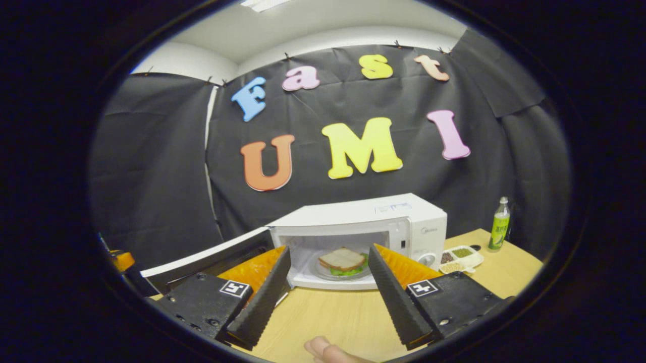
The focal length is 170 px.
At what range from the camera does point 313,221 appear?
1.324 feet

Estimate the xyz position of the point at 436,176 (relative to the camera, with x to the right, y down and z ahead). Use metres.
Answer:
(0.504, -0.044, 0.604)

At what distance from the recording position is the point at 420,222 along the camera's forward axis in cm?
26.8

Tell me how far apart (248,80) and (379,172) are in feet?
3.49

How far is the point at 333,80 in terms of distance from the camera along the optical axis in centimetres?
73.8

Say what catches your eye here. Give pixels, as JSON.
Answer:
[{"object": "ceiling", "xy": [269, 28]}, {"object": "counter", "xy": [354, 312]}]

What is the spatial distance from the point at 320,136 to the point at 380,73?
56.3 cm

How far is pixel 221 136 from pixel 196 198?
0.44 m

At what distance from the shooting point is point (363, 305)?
290 millimetres

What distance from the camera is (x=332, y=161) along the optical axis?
74.1cm

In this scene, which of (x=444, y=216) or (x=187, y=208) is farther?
(x=187, y=208)

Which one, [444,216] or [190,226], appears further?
[190,226]

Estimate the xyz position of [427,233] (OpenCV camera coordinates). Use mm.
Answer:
(204, 111, 263)

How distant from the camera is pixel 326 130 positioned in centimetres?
75.2

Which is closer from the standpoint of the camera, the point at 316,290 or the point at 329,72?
the point at 316,290

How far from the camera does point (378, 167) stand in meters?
0.70

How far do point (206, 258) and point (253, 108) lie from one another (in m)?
0.90

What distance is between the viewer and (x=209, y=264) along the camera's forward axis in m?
0.20
